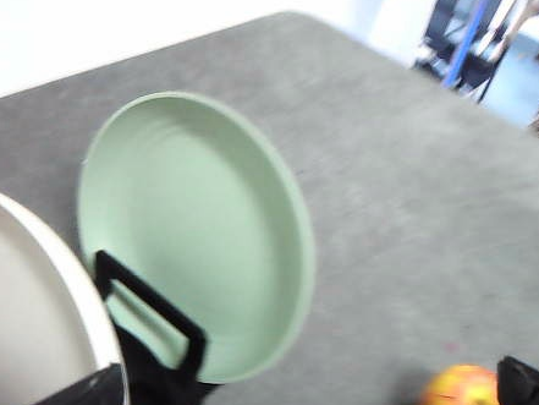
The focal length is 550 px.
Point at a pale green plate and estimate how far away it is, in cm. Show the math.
Location: (187, 195)
Opposite edges: (104, 126), (299, 327)
Span in pixels = sqrt((299 - 104)**2 + (327 - 126)**2) = 280 px
Physical span ~ 19.6 cm
Depth = focal length * physical span / span in pixels = 550 * 19.6 / 280 = 38.5 cm
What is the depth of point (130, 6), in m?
0.687
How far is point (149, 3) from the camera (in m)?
0.709
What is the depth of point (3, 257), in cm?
29.7
